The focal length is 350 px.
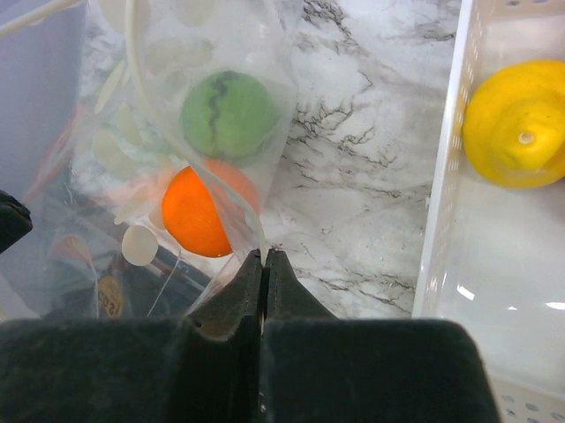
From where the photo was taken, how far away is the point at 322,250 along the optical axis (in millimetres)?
333

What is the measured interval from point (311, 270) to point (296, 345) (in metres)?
0.32

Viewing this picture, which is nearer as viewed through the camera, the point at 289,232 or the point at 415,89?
the point at 415,89

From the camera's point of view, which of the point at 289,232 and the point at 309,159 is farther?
the point at 289,232

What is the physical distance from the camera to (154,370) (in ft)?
0.10

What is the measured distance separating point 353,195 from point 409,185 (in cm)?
4.9

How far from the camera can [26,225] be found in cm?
12.1

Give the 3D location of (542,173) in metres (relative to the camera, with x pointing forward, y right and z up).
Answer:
(0.192, 0.144, 0.023)

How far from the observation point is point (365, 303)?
0.32 meters

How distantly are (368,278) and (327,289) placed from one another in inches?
1.74

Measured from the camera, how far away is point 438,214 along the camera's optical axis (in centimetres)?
20.1

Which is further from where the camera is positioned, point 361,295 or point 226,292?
point 361,295

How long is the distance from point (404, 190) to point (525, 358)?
0.16 meters

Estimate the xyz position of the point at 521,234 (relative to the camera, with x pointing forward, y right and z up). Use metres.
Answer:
(0.250, 0.173, -0.015)

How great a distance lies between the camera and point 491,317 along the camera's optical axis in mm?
267

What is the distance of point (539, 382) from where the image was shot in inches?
10.08

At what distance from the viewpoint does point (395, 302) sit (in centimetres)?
30.6
